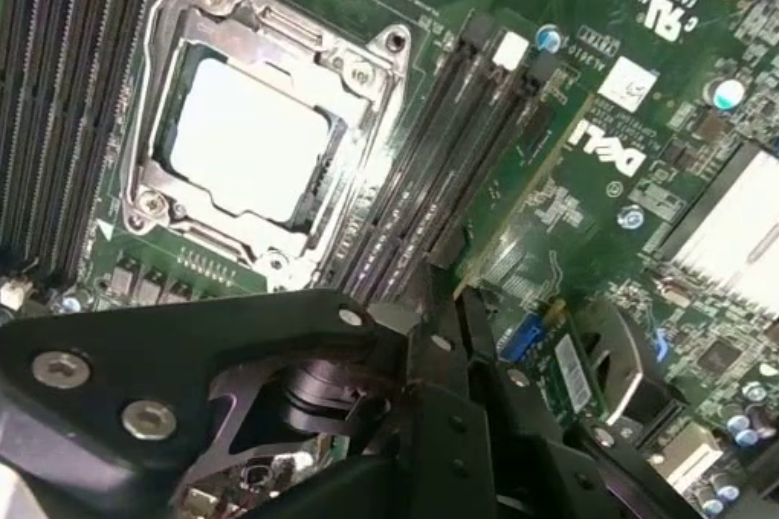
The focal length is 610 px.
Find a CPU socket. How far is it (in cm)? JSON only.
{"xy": [263, 119], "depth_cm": 18.6}
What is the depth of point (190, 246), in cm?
21.7
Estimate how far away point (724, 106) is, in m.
0.172
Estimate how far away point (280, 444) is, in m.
0.108
